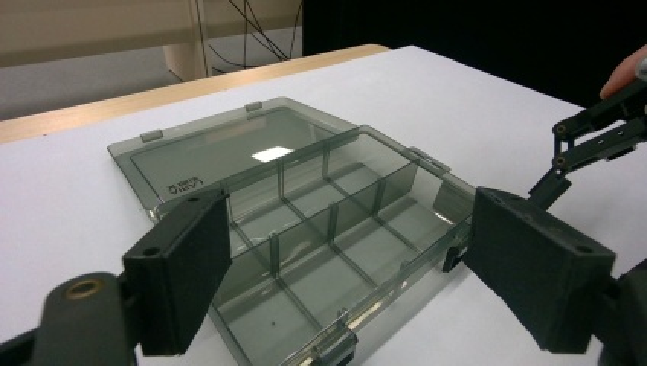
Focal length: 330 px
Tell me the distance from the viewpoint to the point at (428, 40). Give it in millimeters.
1061 millimeters
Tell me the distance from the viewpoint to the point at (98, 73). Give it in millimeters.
1901 millimeters
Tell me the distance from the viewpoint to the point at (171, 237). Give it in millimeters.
70 millimeters
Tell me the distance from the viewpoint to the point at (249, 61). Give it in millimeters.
1880 millimeters
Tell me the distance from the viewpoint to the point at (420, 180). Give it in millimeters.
283 millimeters
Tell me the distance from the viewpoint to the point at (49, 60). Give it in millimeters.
1264 millimeters
